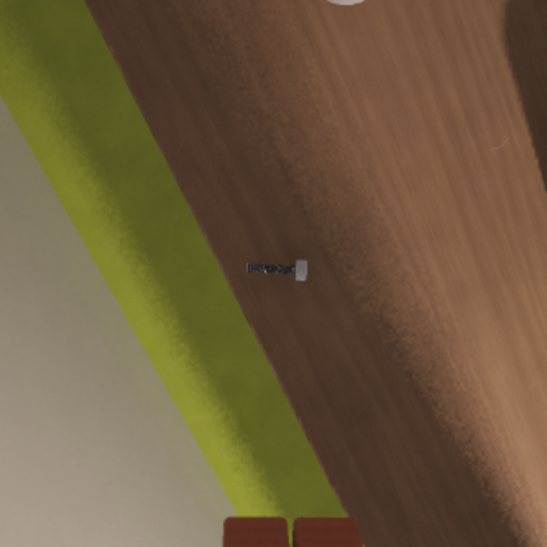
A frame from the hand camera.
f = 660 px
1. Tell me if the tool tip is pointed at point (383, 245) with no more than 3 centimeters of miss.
nope
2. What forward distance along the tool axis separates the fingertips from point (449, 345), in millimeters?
approx. 259 millimeters
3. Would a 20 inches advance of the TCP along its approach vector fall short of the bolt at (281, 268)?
nope
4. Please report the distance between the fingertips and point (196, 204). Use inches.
approx. 10.5 inches
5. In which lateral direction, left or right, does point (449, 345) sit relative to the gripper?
right
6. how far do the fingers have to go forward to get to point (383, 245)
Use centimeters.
approx. 25.9 centimeters
